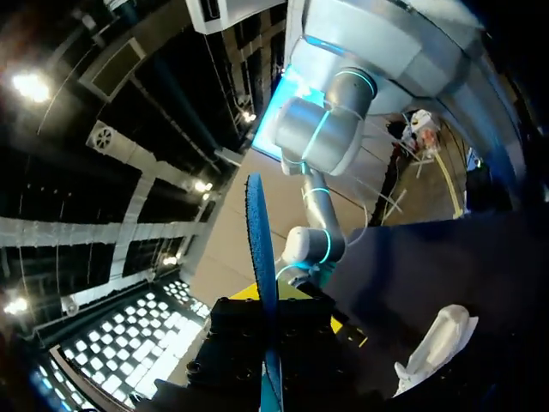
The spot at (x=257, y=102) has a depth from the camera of 23.5 ft.
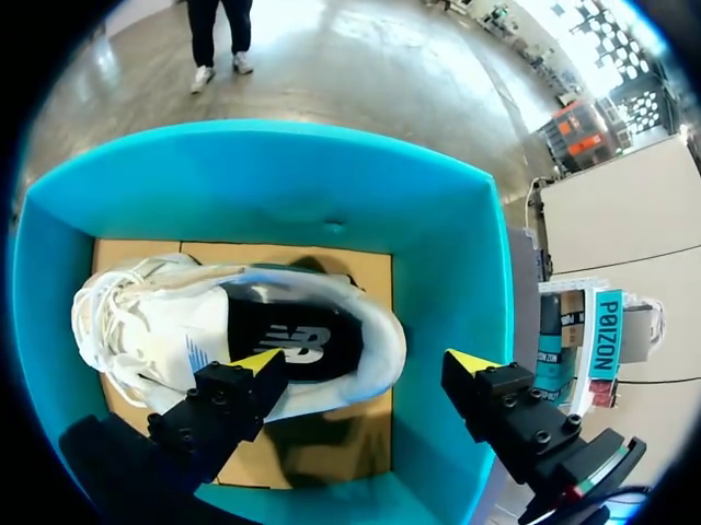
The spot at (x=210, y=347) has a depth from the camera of 0.3 ft.
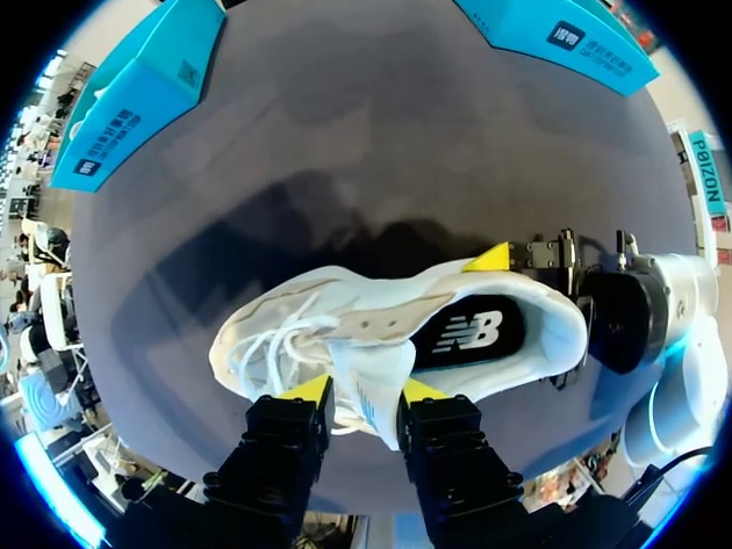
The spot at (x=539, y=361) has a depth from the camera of 0.4 ft.
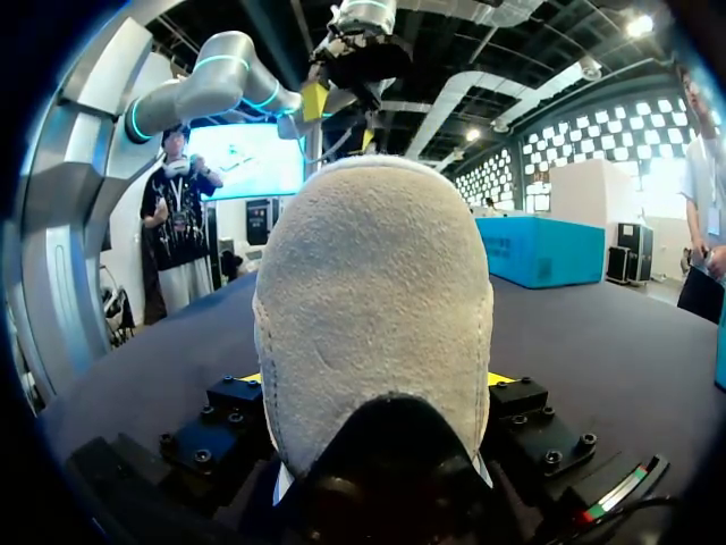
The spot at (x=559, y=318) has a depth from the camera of 0.8 ft.
